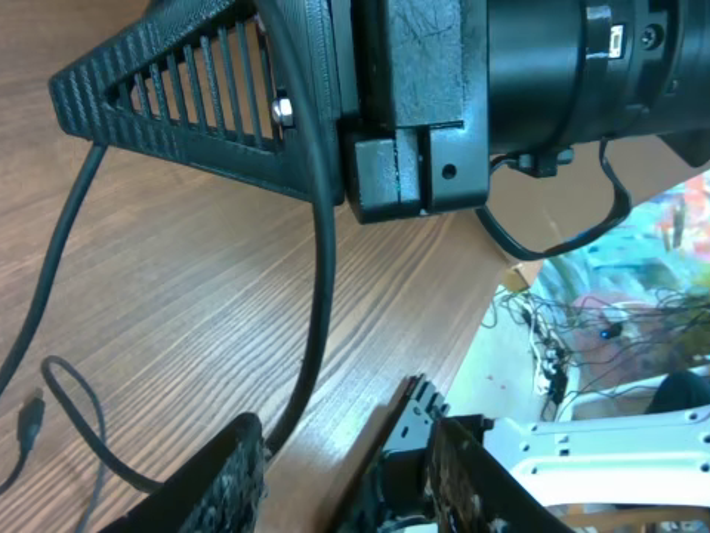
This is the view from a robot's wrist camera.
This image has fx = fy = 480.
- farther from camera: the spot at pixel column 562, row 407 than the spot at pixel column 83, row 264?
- yes
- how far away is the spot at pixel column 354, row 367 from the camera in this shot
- about 56.6 cm
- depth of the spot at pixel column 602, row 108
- about 12.8 cm
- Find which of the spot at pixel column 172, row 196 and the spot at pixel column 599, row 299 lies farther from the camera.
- the spot at pixel column 599, row 299
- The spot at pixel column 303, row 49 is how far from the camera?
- about 11.1 cm
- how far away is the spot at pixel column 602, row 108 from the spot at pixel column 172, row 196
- about 45.4 cm
